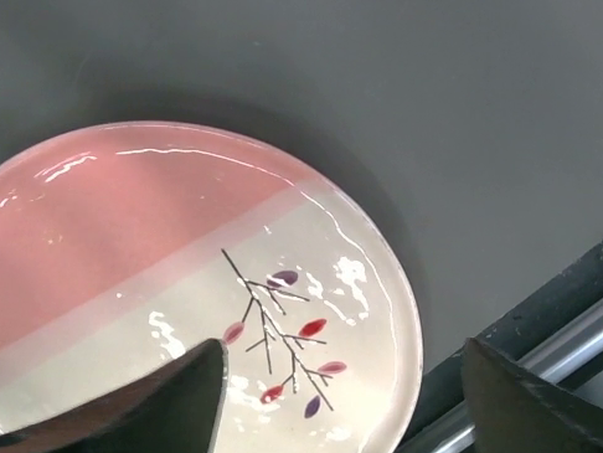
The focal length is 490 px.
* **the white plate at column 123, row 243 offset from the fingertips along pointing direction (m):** 0.062
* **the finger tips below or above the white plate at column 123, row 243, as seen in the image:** below
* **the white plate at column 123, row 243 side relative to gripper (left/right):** left
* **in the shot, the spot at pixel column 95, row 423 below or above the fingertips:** below
